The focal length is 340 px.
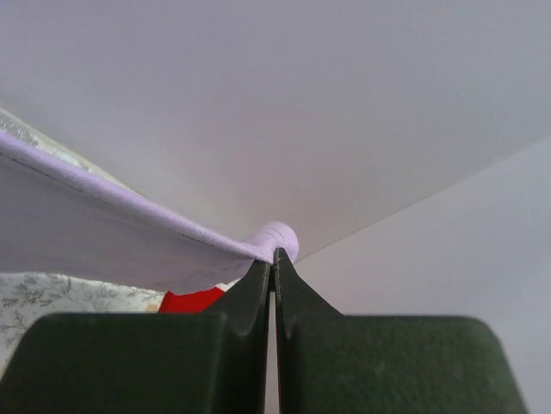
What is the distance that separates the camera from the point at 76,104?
56.2cm

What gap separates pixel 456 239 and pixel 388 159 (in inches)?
6.24

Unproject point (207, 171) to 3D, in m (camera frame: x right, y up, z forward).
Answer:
(-0.127, 0.073, 0.624)

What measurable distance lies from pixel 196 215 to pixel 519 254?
1.845 ft

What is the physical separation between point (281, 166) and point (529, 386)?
436 millimetres

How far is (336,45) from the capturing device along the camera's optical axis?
1.415 ft

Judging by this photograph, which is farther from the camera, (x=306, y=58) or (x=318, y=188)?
(x=318, y=188)

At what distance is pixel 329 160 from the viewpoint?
56.3cm

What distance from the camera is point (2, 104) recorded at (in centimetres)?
58.0

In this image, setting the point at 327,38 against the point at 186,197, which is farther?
the point at 186,197

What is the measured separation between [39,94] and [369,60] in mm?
531

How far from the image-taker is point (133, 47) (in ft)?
1.560

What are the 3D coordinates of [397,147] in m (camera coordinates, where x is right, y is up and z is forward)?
(0.188, 0.098, 0.522)

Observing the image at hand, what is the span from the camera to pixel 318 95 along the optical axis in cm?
48.2

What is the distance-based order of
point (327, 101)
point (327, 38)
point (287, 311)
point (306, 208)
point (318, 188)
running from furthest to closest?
point (306, 208) → point (318, 188) → point (327, 101) → point (327, 38) → point (287, 311)

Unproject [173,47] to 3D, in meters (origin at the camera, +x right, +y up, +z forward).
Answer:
(-0.142, 0.226, 0.466)

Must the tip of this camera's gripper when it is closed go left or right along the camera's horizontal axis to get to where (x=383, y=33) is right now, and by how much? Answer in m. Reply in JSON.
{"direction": "right", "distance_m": 0.134}

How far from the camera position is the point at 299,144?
0.548m

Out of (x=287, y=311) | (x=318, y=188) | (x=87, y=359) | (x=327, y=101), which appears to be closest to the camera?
(x=87, y=359)

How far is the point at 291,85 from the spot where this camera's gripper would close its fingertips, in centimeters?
38.3

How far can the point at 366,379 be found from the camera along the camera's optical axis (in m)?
0.030

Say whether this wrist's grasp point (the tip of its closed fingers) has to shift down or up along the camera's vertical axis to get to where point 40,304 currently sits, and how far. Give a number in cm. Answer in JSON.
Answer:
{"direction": "down", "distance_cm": 11.5}

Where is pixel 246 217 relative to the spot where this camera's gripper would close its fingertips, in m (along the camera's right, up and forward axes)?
(-0.059, 0.005, 0.551)

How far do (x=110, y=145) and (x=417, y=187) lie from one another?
548mm

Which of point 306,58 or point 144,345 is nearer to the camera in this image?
point 144,345

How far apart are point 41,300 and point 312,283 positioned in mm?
470

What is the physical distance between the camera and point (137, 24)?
1.478 ft
